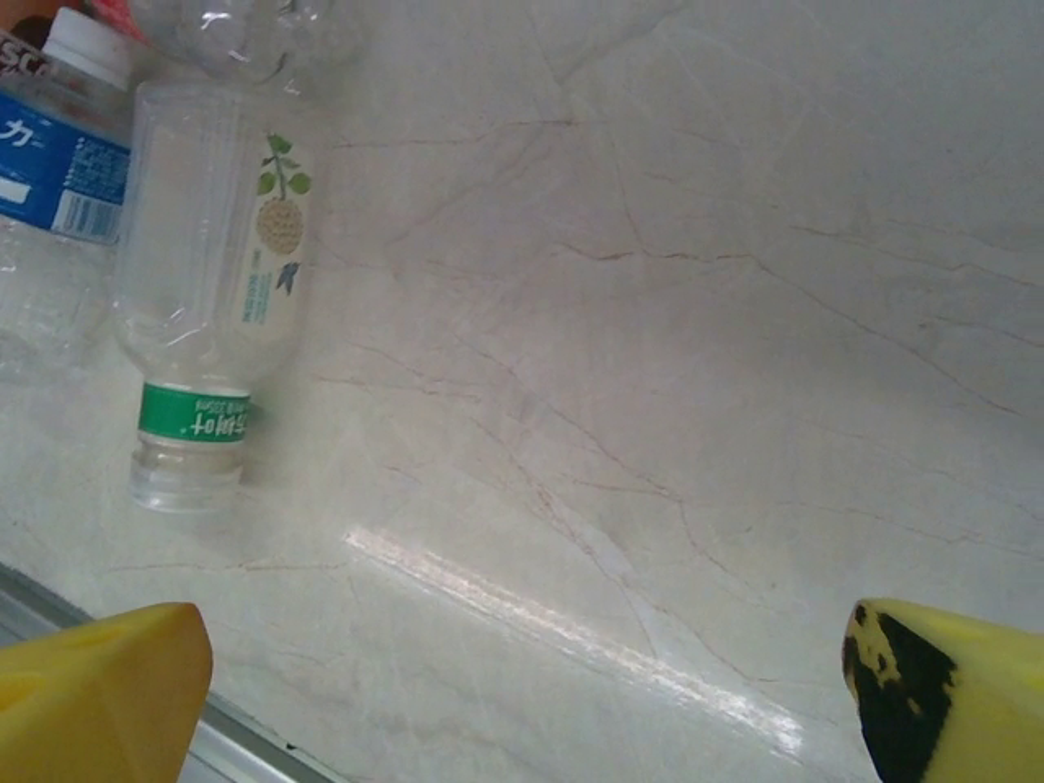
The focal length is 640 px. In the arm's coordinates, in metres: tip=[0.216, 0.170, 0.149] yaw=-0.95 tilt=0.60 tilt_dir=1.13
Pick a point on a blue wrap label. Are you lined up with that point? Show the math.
Blue wrap label: pixel (62, 175)
Where the gripper would land if lowered straight down: (650, 514)
Offset right in the picture ≈ -0.231 m
Offset up in the picture ≈ 0.138 m
Picture right, in the arm's axes = (cos(yaw), sin(yaw)) = (cos(-0.95), sin(-0.95)) = (0.582, -0.813)
Picture up, in the arm's axes = (-sin(yaw), cos(yaw)) = (0.813, 0.582)
Move = offset right · picture right + offset up · picture up = -0.231 · (0.582, -0.813) + 0.138 · (0.813, 0.582) = (-0.022, 0.268) m
Target = tip + move = (0.216, 0.170) + (-0.022, 0.268) = (0.194, 0.438) m
Distance to move = √((-0.022)² + 0.268²) = 0.269 m
Lined up (within 0.02 m)? 0.269 ≥ 0.02, so no
